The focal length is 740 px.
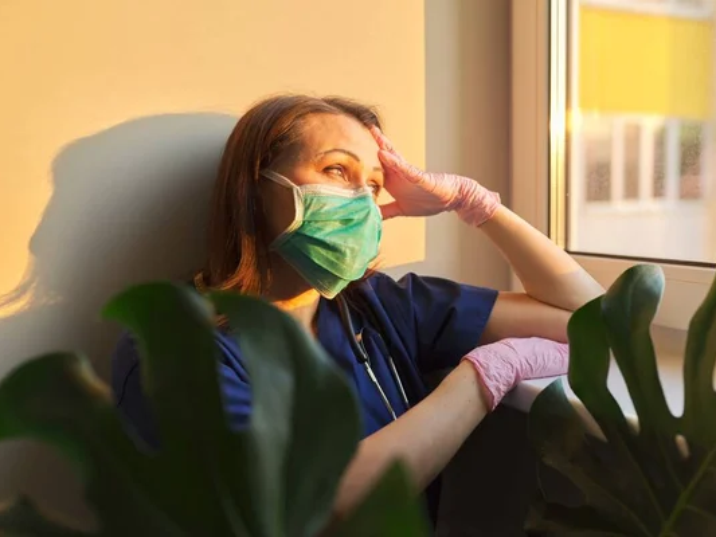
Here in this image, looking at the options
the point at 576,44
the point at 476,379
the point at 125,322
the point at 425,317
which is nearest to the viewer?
the point at 125,322

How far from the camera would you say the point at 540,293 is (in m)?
1.24

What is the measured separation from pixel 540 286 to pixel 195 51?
2.20ft

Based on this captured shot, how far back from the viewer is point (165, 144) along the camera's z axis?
3.70 ft

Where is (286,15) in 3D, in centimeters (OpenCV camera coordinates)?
(-12, -41, 120)

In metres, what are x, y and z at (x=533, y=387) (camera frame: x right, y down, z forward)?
(0.25, 0.17, 1.04)

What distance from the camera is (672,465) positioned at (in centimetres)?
63

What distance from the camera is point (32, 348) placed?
1.04 m

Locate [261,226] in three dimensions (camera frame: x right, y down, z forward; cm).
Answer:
(-14, -6, 109)

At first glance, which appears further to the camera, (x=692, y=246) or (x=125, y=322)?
(x=692, y=246)

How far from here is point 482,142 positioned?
145 centimetres

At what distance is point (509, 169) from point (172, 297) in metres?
1.19

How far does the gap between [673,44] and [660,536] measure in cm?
91

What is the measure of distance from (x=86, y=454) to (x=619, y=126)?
48.4 inches

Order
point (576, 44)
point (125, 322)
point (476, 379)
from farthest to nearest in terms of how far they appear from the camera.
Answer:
point (576, 44), point (476, 379), point (125, 322)

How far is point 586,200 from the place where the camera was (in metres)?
1.46

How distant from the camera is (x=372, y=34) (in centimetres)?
129

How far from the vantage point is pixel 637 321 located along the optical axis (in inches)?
23.6

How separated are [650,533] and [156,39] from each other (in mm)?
917

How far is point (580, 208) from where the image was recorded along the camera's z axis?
1.47m

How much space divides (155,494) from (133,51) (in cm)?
82

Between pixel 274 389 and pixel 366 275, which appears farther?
pixel 366 275
